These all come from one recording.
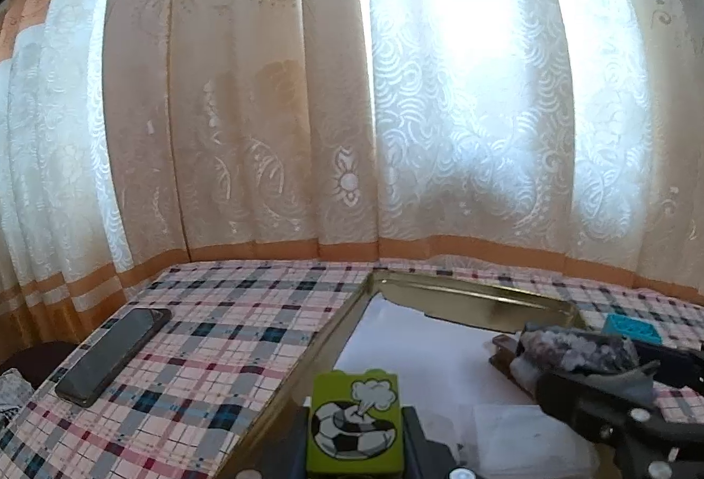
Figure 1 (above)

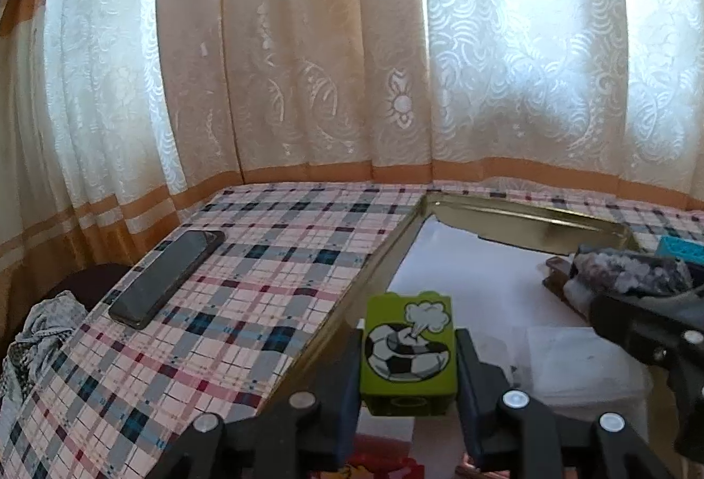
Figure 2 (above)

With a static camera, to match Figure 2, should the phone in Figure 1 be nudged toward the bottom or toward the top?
Toward the top.
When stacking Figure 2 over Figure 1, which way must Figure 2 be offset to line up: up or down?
Down.
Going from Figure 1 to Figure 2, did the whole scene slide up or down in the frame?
Up.
